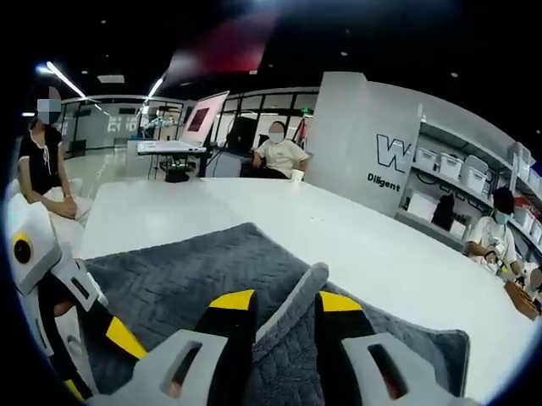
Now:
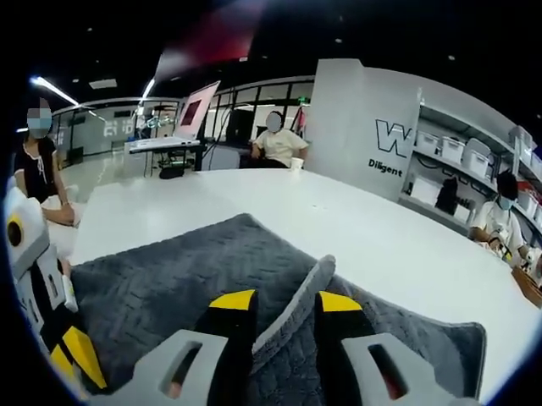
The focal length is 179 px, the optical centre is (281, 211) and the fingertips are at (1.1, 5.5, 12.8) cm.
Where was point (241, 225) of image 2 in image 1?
[246, 233]
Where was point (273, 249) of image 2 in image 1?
[274, 256]
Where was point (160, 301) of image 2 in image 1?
[173, 297]
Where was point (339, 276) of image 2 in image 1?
[331, 283]
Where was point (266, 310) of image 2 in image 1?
[267, 309]
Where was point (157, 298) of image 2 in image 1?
[170, 294]
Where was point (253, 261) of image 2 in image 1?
[256, 266]
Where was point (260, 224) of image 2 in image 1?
[262, 233]
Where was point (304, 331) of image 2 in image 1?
[300, 327]
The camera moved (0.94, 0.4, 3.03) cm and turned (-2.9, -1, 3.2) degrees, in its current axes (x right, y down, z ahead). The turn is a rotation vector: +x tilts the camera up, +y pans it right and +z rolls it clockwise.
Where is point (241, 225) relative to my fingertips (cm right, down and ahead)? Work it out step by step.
Same point in image 1: (246, 233)
Lens distortion: small
Corrected for the turn = (246, 233) rotated by (2.9, 1, -3.2) degrees = (250, 226)
Disparity in x = 250 - 241 = 9 px, too small to triangulate
Depth ≈ 30.7 cm
Right of the camera = (x - centre x) × depth / focal length = (241 - 281) × 30.7 / 179 = -6.9 cm
Down from the camera = (y - centre y) × depth / focal length = (225 - 211) × 30.7 / 179 = 2.4 cm
From the fingertips = (right, down, depth) - fingertips = (-6.9, 2.4, 30.7) - (1.1, 5.5, 12.8) = (-8.0, -3.1, 17.9) cm
Between the fingers? no
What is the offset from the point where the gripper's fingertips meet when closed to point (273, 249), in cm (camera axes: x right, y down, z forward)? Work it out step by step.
Same point in image 1: (274, 256)
Lens distortion: small
Corrected for the turn = (274, 256) rotated by (2.9, 1, -3.2) degrees = (279, 247)
Disparity in x = 279 - 273 = 6 px, too small to triangulate
Depth ≈ 26.6 cm
Right of the camera = (x - centre x) × depth / focal length = (273 - 281) × 26.6 / 179 = -1.2 cm
Down from the camera = (y - centre y) × depth / focal length = (249 - 211) × 26.6 / 179 = 5.6 cm
From the fingertips = (right, down, depth) - fingertips = (-1.2, 5.6, 26.6) - (1.1, 5.5, 12.8) = (-2.3, 0.1, 13.8) cm
Between the fingers? no
